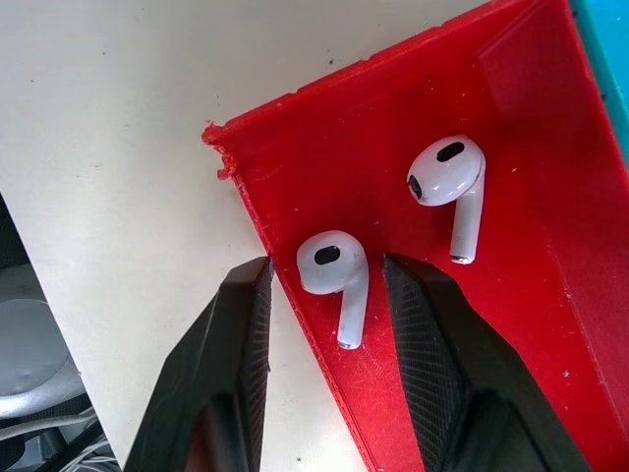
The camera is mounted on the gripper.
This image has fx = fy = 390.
1. Work out how far the earbuds located at column 334, row 267 is from the camera's viewpoint. Report lengths in centimeters.
10.2 cm
2. For this image, is point column 43, row 180 less than 20 cm away from the camera? (yes/no)
yes
3. Who's closer to the camera, point column 354, row 430 or point column 412, row 285?
point column 412, row 285
